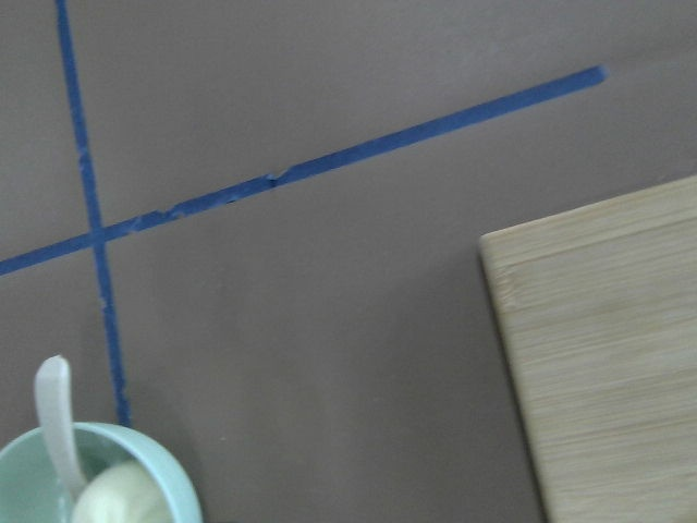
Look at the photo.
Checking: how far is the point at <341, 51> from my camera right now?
About 31.4 centimeters.
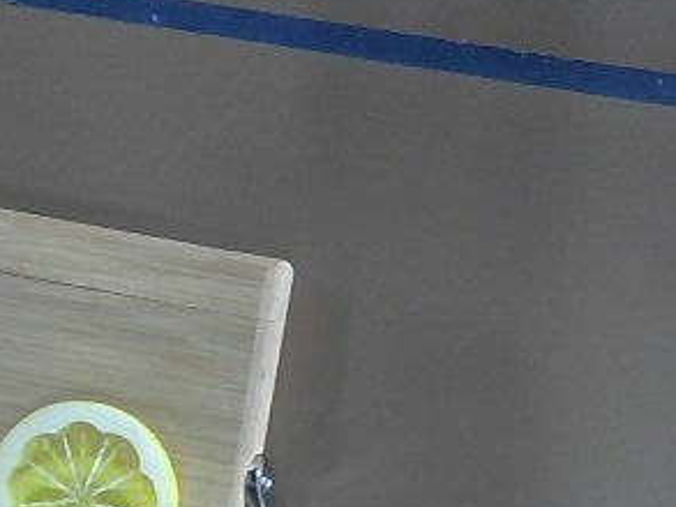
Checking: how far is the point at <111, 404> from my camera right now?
About 33.9 centimeters.
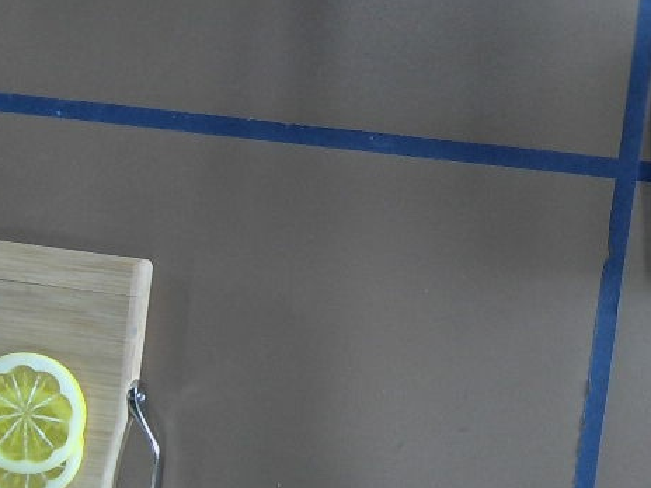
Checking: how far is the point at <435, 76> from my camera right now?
About 32.9 centimeters.
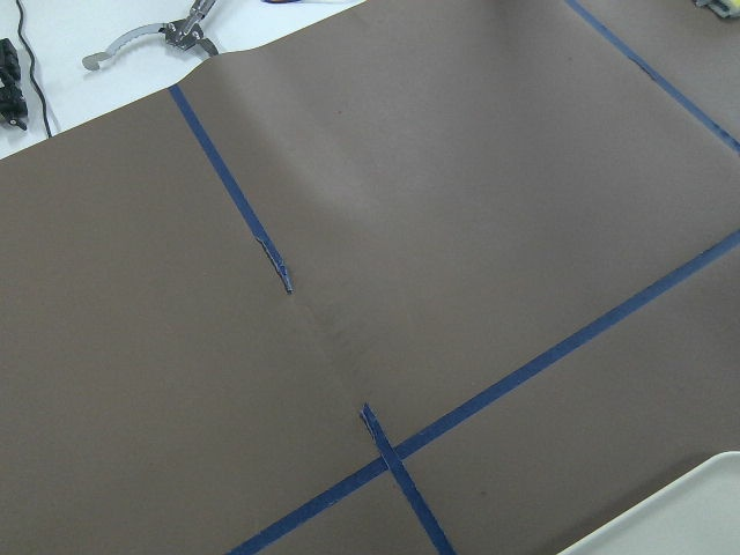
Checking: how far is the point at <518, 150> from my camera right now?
About 47.6 centimeters.
